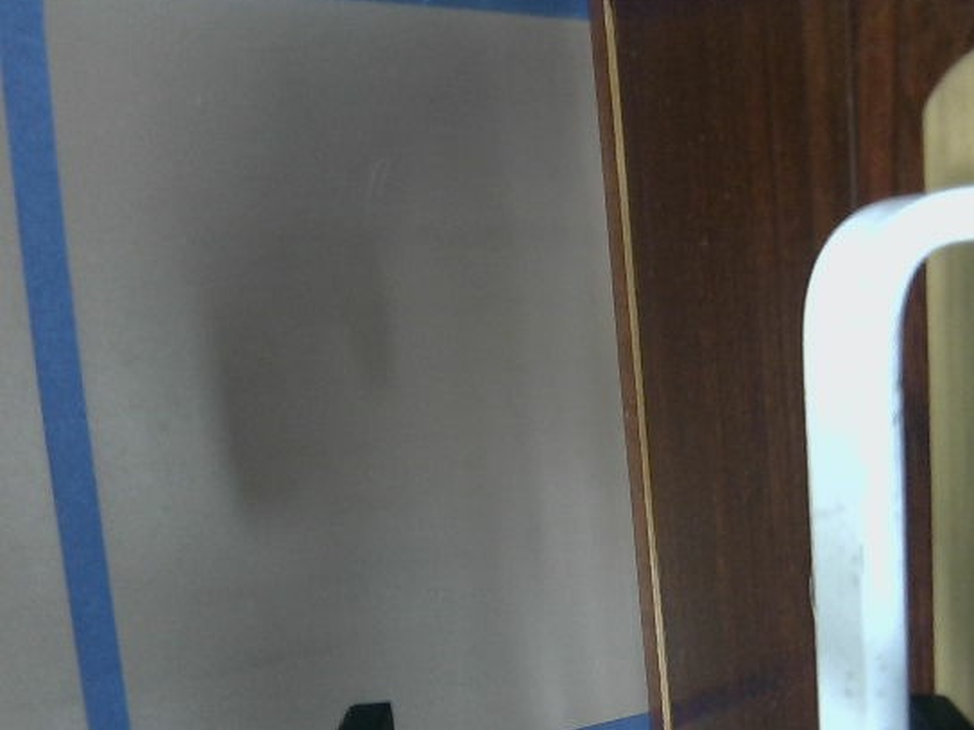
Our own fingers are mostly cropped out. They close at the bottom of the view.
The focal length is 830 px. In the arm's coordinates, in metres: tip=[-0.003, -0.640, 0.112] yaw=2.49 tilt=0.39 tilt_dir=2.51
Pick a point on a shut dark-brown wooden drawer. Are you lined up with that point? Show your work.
Shut dark-brown wooden drawer: pixel (752, 346)
Where the gripper would land: (486, 568)
Gap right in the image ≈ 0.047 m
Gap up in the image ≈ 0.070 m
Image right, in the arm's axes = (cos(yaw), sin(yaw)) = (cos(2.49), sin(2.49)) = (-0.795, 0.606)
Image up, in the arm's axes = (-sin(yaw), cos(yaw)) = (-0.606, -0.795)
Move = gap right × image right + gap up × image up = 0.047 × (-0.795, 0.606) + 0.070 × (-0.606, -0.795) = (-0.080, -0.027) m
Target = tip + move = (-0.003, -0.640) + (-0.080, -0.027) = (-0.083, -0.667) m
Length of the move = √((-0.080)² + (-0.027)²) = 0.084 m
Lined up (within 0.02 m)? 0.084 ≥ 0.02, so no
